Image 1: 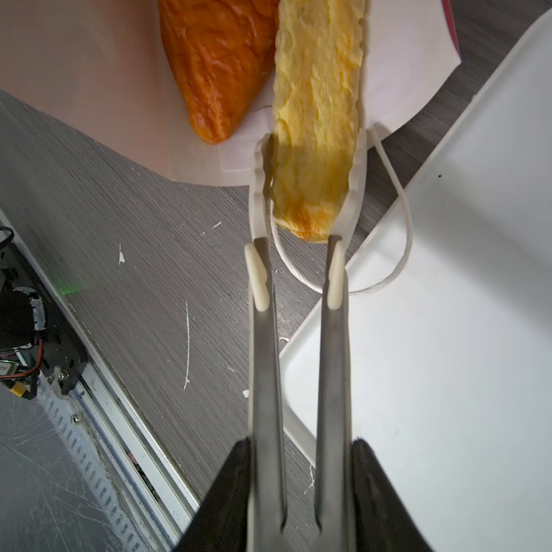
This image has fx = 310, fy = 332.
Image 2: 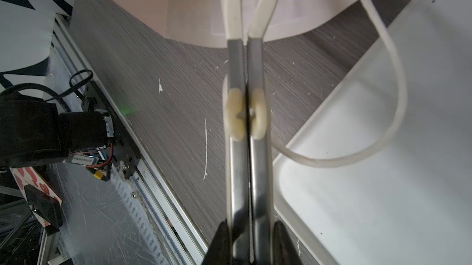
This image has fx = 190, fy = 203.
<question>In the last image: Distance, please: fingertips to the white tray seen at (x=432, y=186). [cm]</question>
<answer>Approx. 14.1 centimetres</answer>
